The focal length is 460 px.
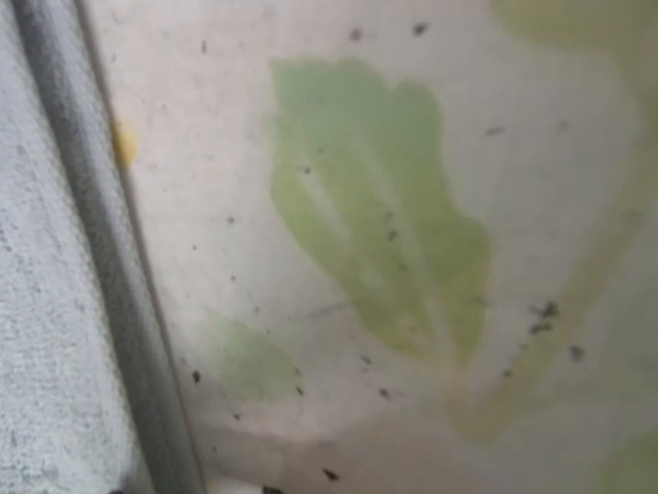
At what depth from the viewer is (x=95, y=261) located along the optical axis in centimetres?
8.1

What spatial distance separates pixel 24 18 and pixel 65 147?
0.84 inches

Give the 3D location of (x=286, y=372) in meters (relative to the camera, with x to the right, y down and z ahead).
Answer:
(-0.009, 0.023, 0.090)

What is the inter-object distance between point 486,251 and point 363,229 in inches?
0.69

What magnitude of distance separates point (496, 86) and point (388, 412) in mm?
53

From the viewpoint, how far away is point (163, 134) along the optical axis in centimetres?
7.8

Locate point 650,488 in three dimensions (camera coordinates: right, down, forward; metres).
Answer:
(0.046, 0.034, 0.086)

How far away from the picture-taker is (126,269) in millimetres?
83

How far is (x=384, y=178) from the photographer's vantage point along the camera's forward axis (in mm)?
76

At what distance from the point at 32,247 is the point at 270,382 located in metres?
0.05

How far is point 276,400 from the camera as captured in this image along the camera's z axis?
0.302 ft

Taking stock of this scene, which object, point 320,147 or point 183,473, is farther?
point 183,473

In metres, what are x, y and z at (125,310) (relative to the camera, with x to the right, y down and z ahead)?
(-0.041, 0.012, 0.086)

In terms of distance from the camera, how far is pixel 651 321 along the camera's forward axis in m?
0.08

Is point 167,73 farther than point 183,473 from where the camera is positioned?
No

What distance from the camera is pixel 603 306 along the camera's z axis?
0.257 feet

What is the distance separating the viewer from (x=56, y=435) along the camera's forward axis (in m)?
0.09

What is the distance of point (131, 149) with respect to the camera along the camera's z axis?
7.9 centimetres

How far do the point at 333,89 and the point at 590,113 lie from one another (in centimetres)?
3.2
